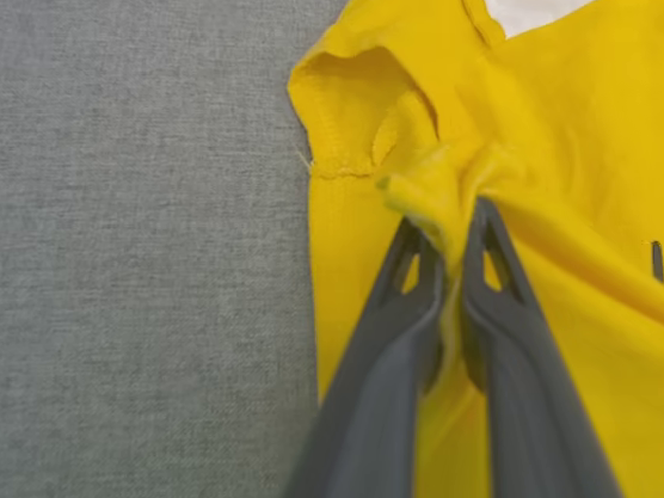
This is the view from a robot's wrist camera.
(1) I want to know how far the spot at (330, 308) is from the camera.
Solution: 6.4in
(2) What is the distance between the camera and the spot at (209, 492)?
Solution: 6.0in
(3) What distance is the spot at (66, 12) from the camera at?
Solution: 7.9in
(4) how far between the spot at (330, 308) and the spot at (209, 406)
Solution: 1.5in
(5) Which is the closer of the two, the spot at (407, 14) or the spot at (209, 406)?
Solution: the spot at (209, 406)
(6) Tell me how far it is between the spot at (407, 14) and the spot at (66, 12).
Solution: 4.5in
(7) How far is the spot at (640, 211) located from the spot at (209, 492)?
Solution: 5.7in
